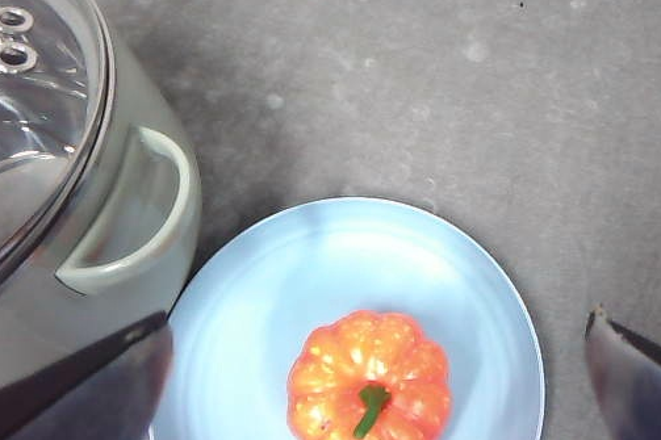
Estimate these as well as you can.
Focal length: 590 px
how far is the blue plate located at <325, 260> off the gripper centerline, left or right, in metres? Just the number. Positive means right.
-0.032

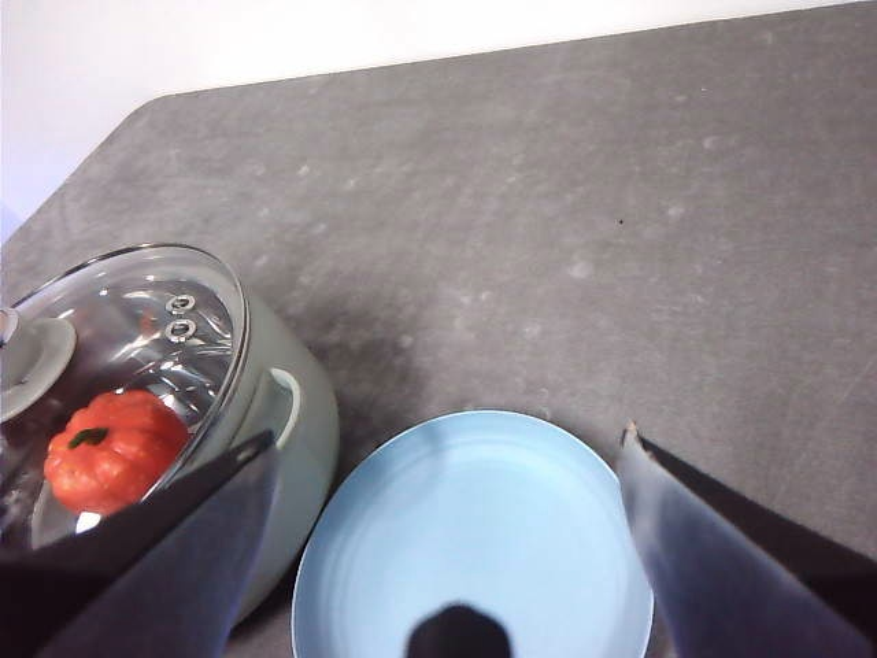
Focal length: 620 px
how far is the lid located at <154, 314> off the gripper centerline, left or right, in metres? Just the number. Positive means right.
-0.201

